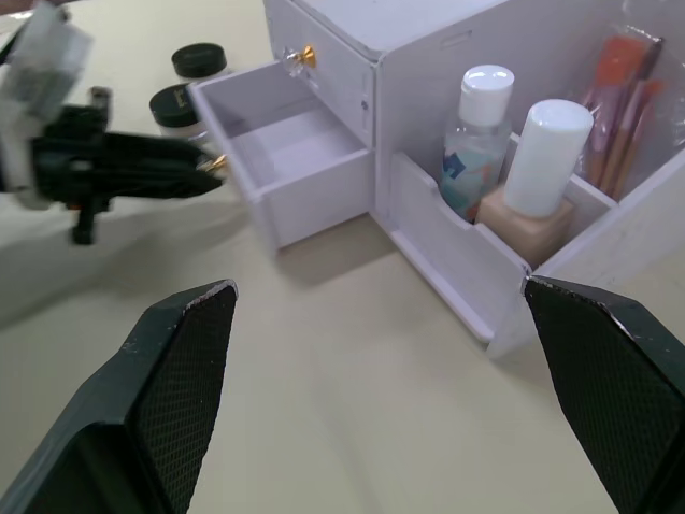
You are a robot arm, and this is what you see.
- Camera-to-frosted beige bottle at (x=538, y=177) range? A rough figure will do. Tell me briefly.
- Close to 7in.
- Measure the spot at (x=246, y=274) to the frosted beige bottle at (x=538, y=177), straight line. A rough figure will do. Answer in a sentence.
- My estimate is 7in.
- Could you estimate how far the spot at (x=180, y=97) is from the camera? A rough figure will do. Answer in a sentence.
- It's 14in away.
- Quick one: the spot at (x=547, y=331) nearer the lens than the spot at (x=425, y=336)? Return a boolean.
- True
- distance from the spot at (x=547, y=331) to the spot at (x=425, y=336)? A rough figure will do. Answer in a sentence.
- They're about 6in apart.
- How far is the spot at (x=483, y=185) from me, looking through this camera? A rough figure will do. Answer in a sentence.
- It's 9in away.
